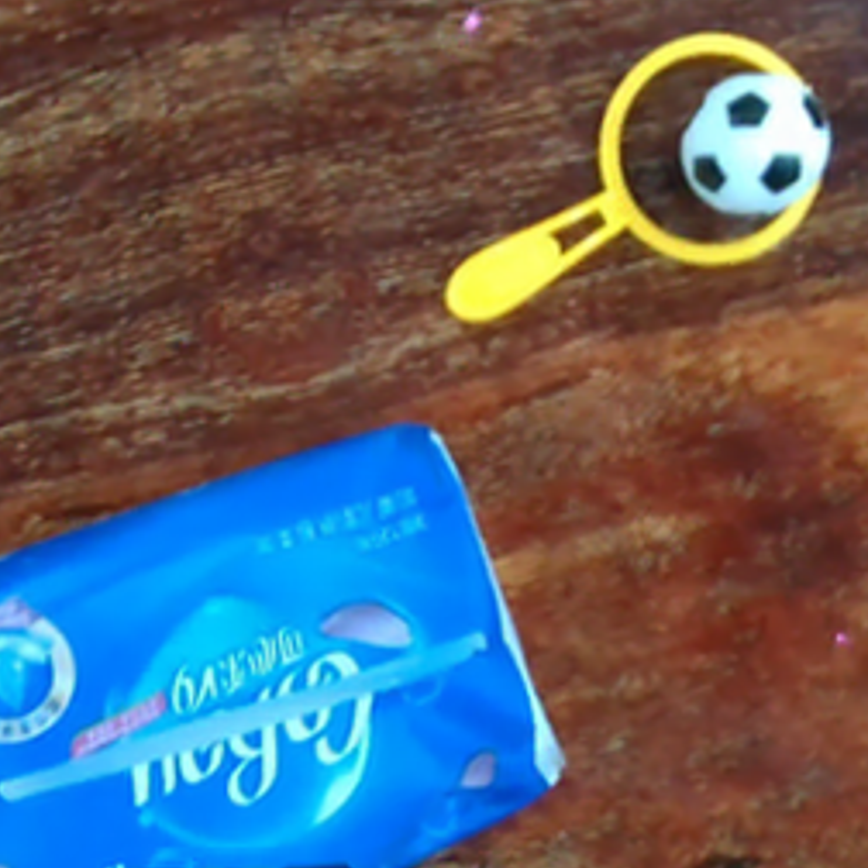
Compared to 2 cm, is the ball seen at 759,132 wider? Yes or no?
Yes.
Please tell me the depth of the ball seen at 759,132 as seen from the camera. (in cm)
38.7 cm or so.
